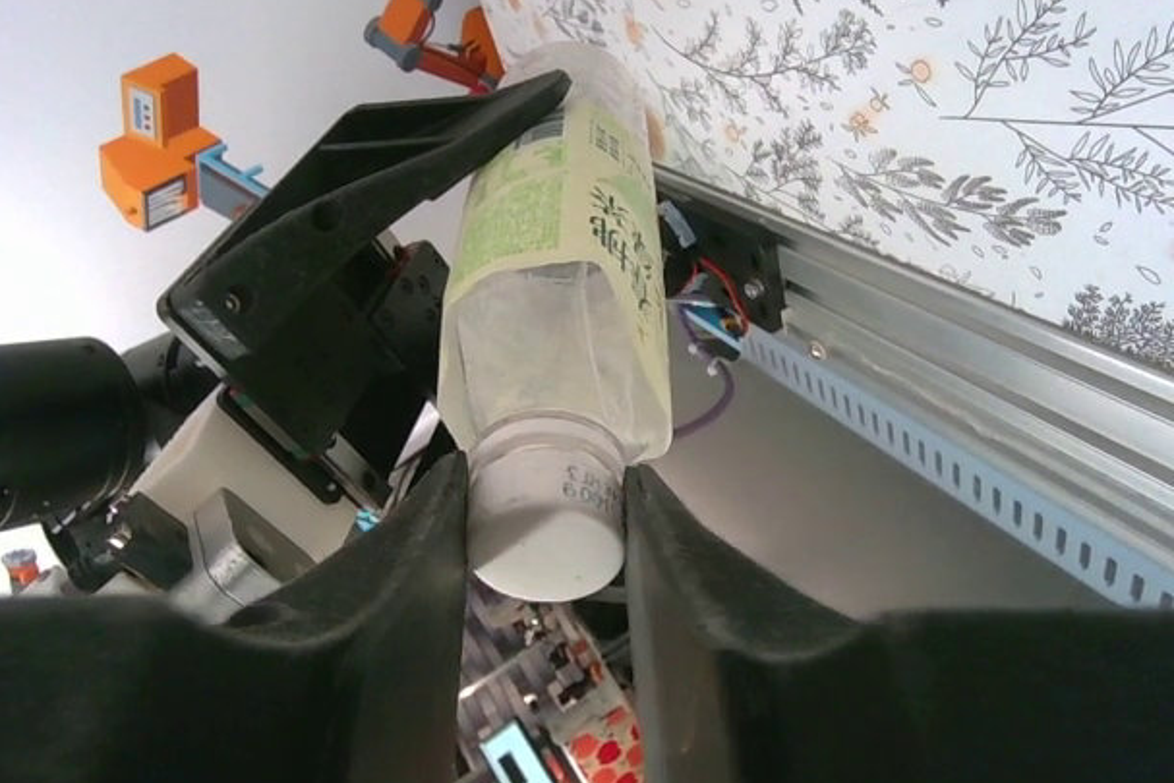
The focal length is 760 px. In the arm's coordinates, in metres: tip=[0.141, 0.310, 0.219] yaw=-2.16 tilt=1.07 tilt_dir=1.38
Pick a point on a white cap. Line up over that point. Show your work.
White cap: at (544, 474)
Where the gripper would land: (610, 437)
Gap right in the image ≈ 0.003 m
Gap up in the image ≈ 0.014 m (as if seen from straight overhead; perspective puts the point's pixel below the landing spot)
Image right, in the arm's axes = (cos(yaw), sin(yaw)) = (cos(-2.16), sin(-2.16)) = (-0.556, -0.831)
Image up, in the arm's axes = (-sin(yaw), cos(yaw)) = (0.831, -0.556)
Move = gap right × image right + gap up × image up = 0.003 × (-0.556, -0.831) + 0.014 × (0.831, -0.556) = (0.010, -0.010) m
Target = tip + move = (0.141, 0.310) + (0.010, -0.010) = (0.151, 0.300) m
Length of the move = √(0.010² + (-0.010)²) = 0.014 m
Lined up already (within 0.02 m)? 0.014 < 0.02, so yes
